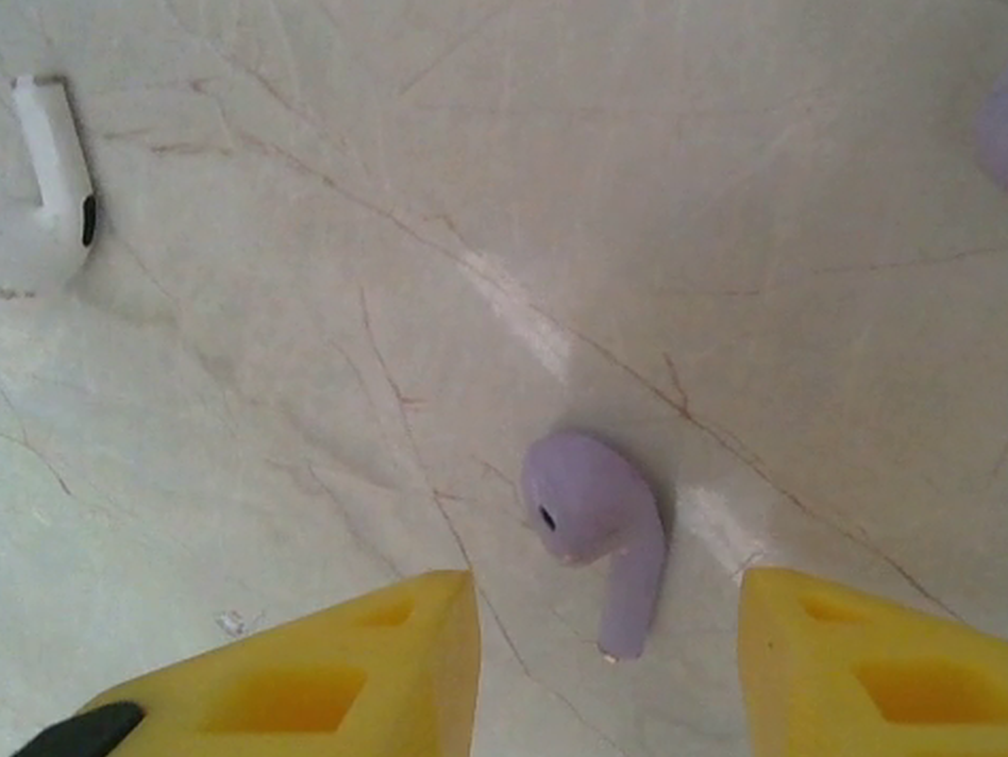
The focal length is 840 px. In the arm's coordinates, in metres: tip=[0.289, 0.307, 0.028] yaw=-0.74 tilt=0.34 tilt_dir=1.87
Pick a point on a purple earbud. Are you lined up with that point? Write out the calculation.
Purple earbud: at (590, 505)
Spot straight below the gripper: (634, 554)
Error right in the picture: about -0.004 m
Error up in the picture: about 0.009 m
Picture right, in the arm's axes = (cos(yaw), sin(yaw)) = (cos(-0.74), sin(-0.74)) = (0.738, -0.674)
Picture up, in the arm's axes = (-sin(yaw), cos(yaw)) = (0.674, 0.738)
Move = error right * picture right + error up * picture up = -0.004 * (0.738, -0.674) + 0.009 * (0.674, 0.738) = (0.003, 0.009) m
Goal = tip + move = (0.289, 0.307) + (0.003, 0.009) = (0.292, 0.316) m
Length of the move = sqrt(0.003^2 + 0.009^2) = 0.009 m
Lined up (within 0.02 m)? 0.009 < 0.02, so yes
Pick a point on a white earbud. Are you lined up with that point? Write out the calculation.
White earbud: at (13, 249)
Spot straight below the gripper: (634, 554)
Error right in the picture: about -0.087 m
Error up in the picture: about 0.036 m
Picture right, in the arm's axes = (cos(yaw), sin(yaw)) = (cos(-0.74), sin(-0.74)) = (0.738, -0.674)
Picture up, in the arm's axes = (-sin(yaw), cos(yaw)) = (0.674, 0.738)
Move = error right * picture right + error up * picture up = -0.087 * (0.738, -0.674) + 0.036 * (0.674, 0.738) = (-0.040, 0.085) m
Goal = tip + move = (0.289, 0.307) + (-0.040, 0.085) = (0.249, 0.392) m
Length of the move = sqrt((-0.040)^2 + 0.085^2) = 0.094 m
Lined up (within 0.02 m)? 0.094 >= 0.02, so no
